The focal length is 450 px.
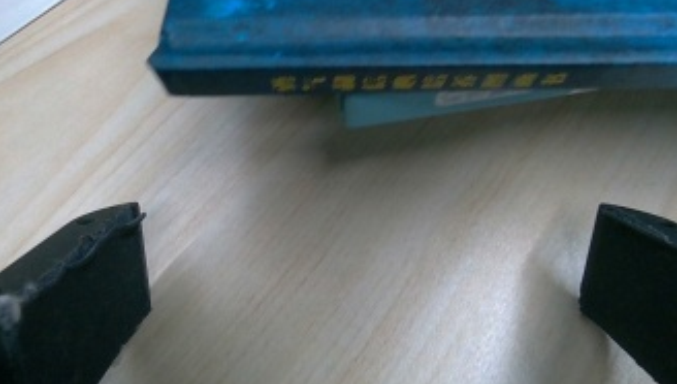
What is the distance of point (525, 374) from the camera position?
90mm

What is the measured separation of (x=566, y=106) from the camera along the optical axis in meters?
0.120

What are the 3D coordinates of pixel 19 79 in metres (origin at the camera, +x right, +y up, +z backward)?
(-0.088, 0.031, -0.119)

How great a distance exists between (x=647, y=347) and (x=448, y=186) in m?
0.049

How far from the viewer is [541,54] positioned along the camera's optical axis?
0.075 meters

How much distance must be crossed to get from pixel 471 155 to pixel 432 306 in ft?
0.129

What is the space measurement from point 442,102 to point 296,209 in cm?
4.0

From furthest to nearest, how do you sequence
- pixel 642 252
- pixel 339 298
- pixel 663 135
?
pixel 663 135 > pixel 339 298 > pixel 642 252

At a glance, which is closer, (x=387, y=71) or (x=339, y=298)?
(x=387, y=71)

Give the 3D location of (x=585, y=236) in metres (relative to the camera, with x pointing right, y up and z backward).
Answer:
(0.056, -0.010, -0.103)

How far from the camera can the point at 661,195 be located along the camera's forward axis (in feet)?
0.356

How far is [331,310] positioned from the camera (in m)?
0.094

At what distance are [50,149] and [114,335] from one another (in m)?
0.064

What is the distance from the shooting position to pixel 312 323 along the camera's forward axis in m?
0.093

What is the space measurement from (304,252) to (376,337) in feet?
0.077

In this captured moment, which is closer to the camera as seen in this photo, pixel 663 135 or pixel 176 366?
pixel 176 366

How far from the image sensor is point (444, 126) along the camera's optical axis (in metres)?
0.116

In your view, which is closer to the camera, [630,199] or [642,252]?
[642,252]

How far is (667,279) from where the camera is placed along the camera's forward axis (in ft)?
0.225

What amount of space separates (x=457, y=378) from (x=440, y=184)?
43mm

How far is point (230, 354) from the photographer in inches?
3.51

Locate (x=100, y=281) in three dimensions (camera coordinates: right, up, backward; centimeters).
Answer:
(-3.5, -1.3, -6.5)

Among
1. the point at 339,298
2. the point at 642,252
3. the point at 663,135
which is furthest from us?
the point at 663,135
